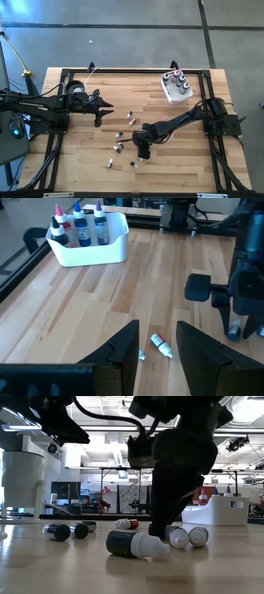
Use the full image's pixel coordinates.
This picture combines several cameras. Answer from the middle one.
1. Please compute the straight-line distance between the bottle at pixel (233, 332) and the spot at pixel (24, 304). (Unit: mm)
425 mm
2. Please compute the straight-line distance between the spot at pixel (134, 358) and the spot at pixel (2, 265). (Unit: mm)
2292 mm
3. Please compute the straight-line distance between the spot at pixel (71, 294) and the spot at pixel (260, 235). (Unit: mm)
366 mm
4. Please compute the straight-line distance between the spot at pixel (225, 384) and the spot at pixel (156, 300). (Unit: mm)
336 mm
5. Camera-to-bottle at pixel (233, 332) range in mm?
307 mm
